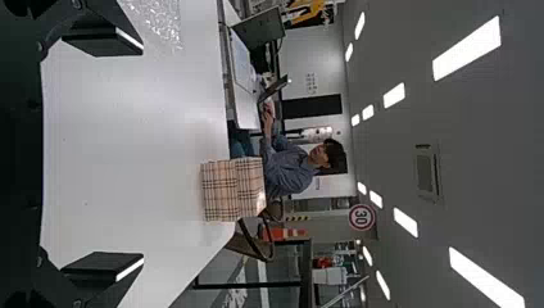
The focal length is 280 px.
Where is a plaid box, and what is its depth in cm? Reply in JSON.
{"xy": [232, 177], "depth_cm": 47.1}
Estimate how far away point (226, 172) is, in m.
0.474
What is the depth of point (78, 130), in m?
0.236
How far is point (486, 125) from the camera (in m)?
2.609
